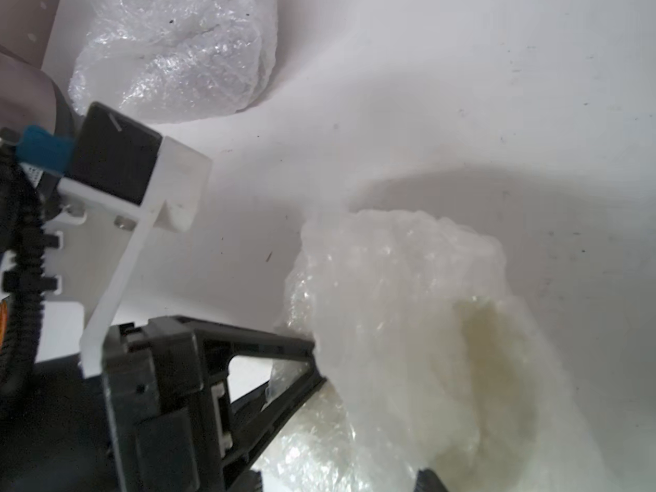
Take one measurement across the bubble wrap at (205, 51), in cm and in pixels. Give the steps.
True span ≈ 13.4 cm
Endpoints: (81, 51), (275, 51)
Apparent span = 275 - 81 = 194 px
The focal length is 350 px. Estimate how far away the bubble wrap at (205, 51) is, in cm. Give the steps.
Depth = focal length × true span / apparent span = 350 × 13.4 / 194 = 24.2 cm
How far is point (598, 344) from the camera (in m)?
0.179
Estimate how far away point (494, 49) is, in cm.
22.4
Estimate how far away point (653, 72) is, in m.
0.188
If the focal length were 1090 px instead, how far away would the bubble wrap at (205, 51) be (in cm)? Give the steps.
Depth = focal length × true span / apparent span = 1090 × 13.4 / 194 = 75.3 cm
